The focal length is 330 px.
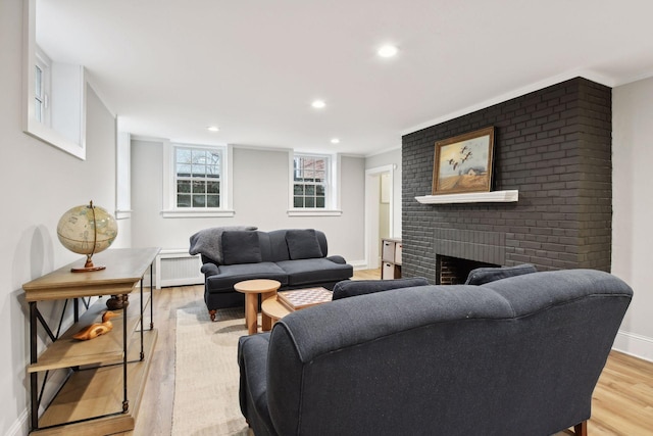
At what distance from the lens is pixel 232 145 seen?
5785mm

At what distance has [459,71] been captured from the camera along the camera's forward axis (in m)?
2.77

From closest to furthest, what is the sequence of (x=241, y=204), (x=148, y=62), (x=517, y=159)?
(x=148, y=62), (x=517, y=159), (x=241, y=204)

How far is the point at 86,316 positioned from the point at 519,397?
8.64ft

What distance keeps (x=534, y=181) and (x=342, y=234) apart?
4.10 metres

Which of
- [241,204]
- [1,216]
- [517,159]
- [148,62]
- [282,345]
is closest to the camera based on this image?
[282,345]

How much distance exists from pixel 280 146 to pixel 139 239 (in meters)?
2.83

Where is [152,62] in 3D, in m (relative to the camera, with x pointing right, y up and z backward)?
(-1.39, 1.24, -2.62)

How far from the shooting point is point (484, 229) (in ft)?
11.7

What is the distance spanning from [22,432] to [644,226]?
14.8 feet

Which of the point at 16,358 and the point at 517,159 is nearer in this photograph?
the point at 16,358

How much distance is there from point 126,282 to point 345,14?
77.9 inches

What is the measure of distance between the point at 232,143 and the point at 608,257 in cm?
529

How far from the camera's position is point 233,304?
12.2 feet

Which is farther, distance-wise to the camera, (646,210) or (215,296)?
(215,296)

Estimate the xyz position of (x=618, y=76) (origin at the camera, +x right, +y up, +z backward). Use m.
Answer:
(2.52, 1.22, -2.82)

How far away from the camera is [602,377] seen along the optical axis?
2471 mm

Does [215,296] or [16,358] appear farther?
[215,296]

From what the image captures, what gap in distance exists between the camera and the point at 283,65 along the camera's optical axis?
8.75 ft

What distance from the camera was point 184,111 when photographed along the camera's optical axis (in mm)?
3932

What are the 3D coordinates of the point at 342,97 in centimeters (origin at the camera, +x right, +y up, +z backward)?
(17, 126, -342)

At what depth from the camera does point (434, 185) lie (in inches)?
163

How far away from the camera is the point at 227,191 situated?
229 inches
